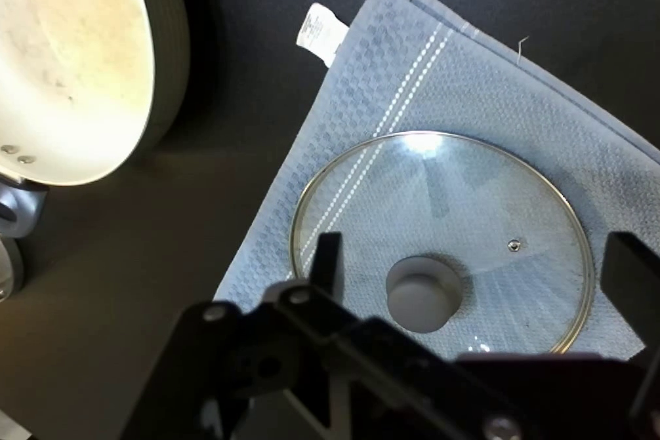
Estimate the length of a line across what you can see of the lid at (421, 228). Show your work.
True size ≈ 25.7 cm
Opposite edges: (314, 177), (590, 309)
Size in the image = √((590 − 314)² + (309 − 177)²) = 306 px
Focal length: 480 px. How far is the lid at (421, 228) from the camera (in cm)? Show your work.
Distance = focal length × true size / size in the image = 480 × 25.7 / 306 = 40.3 cm
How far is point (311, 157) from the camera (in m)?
0.41
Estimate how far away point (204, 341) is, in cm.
9.7
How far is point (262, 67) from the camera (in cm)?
39.4
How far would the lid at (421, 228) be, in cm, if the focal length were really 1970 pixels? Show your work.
Distance = focal length × true size / size in the image = 1970 × 25.7 / 306 = 165.5 cm
